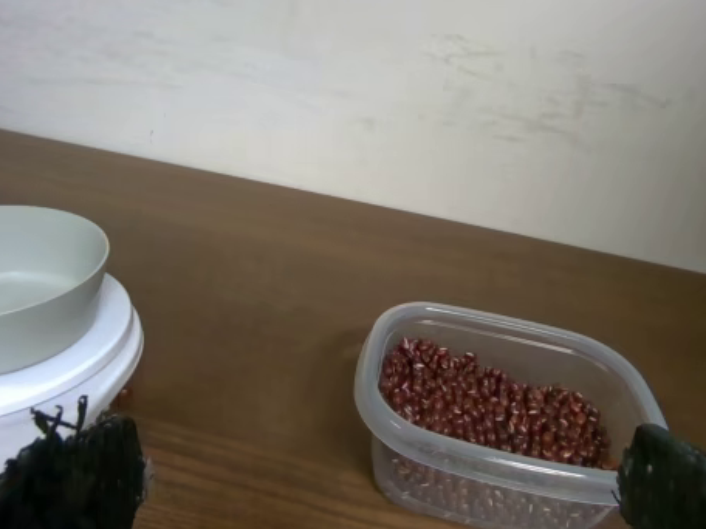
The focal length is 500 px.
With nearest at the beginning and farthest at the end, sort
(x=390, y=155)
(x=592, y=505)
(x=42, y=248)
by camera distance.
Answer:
(x=592, y=505) < (x=42, y=248) < (x=390, y=155)

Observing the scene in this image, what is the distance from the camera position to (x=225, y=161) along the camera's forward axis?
0.644 meters

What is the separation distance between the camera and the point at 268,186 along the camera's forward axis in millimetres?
633

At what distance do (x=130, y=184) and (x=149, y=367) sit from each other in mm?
310

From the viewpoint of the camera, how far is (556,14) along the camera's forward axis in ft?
1.628

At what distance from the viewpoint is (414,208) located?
2.057 ft

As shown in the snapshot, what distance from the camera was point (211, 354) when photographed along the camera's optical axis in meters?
0.358

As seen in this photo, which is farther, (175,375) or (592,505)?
(175,375)

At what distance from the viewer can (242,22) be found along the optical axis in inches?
22.09

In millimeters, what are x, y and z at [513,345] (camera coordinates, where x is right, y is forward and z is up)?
(101, 309, -51)

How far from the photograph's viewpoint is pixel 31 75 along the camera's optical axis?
637mm

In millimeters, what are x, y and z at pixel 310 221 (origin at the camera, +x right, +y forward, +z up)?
(-46, 563, 47)

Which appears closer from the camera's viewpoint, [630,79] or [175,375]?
[175,375]

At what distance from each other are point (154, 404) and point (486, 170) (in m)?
0.438

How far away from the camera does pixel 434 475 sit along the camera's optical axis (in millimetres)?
242

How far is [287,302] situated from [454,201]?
281mm

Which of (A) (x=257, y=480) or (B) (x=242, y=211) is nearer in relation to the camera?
(A) (x=257, y=480)

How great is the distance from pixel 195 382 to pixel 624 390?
26.4 cm

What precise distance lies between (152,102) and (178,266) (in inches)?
10.99

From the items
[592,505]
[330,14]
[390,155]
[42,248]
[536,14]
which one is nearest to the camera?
[592,505]

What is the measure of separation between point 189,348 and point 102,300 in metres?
0.065

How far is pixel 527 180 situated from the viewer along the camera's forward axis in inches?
22.95

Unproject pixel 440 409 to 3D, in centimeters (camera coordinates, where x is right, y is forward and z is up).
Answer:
(4.8, 26.9, -7.8)
